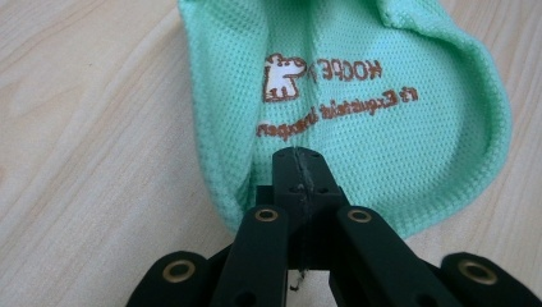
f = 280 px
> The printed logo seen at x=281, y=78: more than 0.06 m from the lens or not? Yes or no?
Yes
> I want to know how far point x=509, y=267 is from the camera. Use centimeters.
11.5 cm
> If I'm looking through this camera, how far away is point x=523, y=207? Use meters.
0.123 m
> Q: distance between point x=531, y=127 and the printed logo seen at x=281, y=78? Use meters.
0.130 m
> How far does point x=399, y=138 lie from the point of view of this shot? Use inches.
4.1 in
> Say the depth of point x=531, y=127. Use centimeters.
13.6 cm
